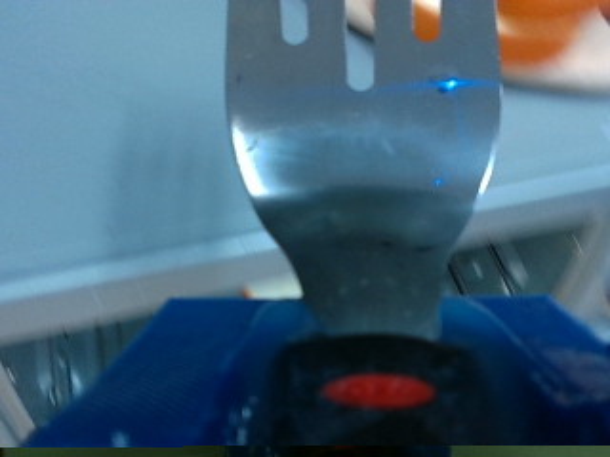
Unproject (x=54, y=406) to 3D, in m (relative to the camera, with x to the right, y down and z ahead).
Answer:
(-0.134, 0.092, 0.302)

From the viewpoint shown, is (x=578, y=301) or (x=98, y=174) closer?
(x=98, y=174)

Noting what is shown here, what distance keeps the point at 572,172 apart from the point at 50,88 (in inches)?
9.29

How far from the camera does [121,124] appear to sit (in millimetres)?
246

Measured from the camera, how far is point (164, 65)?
0.877ft

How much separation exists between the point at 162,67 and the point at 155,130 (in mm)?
38

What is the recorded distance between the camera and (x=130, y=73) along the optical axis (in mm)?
262

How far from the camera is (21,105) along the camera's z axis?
24.4cm

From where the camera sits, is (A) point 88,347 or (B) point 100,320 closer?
(B) point 100,320

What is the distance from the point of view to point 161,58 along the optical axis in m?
0.270

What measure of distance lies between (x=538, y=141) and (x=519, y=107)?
0.068 feet

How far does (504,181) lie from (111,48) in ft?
0.617

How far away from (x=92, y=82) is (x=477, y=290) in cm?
27.9

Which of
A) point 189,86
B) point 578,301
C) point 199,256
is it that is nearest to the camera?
point 199,256

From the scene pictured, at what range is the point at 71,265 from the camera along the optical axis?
21.2 cm

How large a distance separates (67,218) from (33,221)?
12 millimetres

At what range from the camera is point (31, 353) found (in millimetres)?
279

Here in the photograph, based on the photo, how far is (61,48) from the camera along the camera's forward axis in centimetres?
26.4

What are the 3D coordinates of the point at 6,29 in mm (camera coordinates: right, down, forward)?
(-141, -90, 267)

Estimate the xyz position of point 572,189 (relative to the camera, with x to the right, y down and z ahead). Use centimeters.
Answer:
(11.8, -1.7, 26.9)

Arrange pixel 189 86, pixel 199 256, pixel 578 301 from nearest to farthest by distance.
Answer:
1. pixel 199 256
2. pixel 189 86
3. pixel 578 301

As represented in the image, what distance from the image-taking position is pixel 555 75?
0.281 m

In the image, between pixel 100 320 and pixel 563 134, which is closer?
pixel 100 320
